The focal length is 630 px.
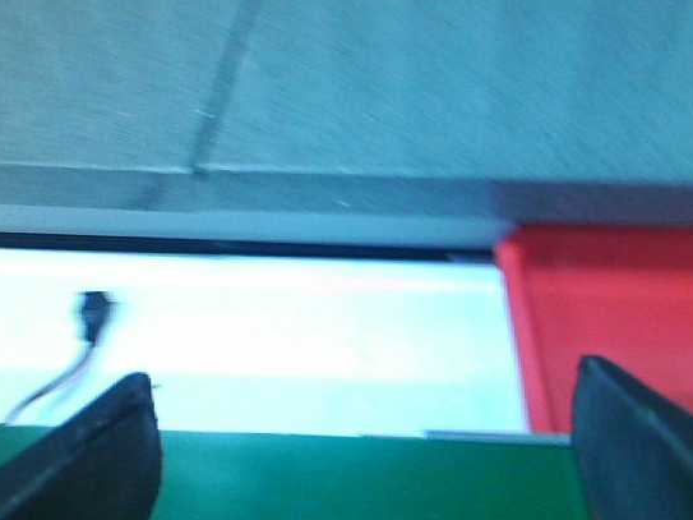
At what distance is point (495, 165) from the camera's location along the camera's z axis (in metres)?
0.409

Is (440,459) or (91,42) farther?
(91,42)

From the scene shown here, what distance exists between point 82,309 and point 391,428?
0.745ft

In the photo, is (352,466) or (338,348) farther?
(338,348)

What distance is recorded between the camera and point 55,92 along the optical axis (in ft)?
1.552

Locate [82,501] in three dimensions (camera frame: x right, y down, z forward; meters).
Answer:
(-0.035, 0.032, 0.087)

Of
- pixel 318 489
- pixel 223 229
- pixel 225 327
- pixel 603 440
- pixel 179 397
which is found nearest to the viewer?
pixel 603 440

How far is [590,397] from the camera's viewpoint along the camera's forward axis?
106mm

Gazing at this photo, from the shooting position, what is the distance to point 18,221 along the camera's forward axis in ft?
1.585

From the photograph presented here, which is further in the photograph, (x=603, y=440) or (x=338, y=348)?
(x=338, y=348)

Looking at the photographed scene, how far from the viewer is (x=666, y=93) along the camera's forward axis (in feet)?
1.493

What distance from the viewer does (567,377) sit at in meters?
0.410

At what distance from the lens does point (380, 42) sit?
513 millimetres

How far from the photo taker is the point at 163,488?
0.987 feet

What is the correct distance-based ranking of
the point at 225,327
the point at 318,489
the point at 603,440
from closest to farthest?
1. the point at 603,440
2. the point at 318,489
3. the point at 225,327

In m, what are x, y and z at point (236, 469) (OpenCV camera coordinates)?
(-0.052, 0.100, 0.306)

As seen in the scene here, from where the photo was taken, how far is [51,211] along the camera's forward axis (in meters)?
0.471

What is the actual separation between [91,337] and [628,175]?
1.225 ft

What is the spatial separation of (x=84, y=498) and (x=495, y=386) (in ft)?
1.160

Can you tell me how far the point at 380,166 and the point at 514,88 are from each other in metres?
0.135

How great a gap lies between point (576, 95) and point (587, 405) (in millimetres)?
402

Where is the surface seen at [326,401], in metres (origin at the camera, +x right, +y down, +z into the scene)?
(-0.013, 0.091, 0.407)

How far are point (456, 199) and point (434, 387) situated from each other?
4.89 inches
